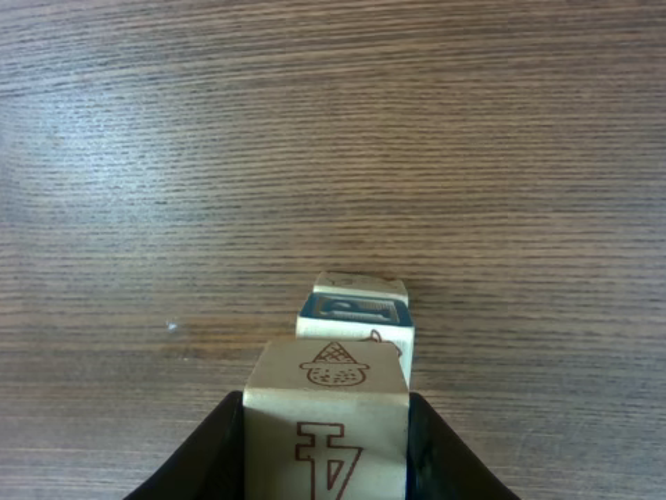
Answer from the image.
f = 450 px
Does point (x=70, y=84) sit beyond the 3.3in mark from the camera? Yep
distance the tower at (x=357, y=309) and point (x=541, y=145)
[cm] About 9.3cm
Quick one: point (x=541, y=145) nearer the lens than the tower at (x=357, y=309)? Nope
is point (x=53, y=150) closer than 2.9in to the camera Nope
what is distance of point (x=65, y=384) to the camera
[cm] About 18.7cm
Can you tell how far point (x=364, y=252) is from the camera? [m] About 0.170m
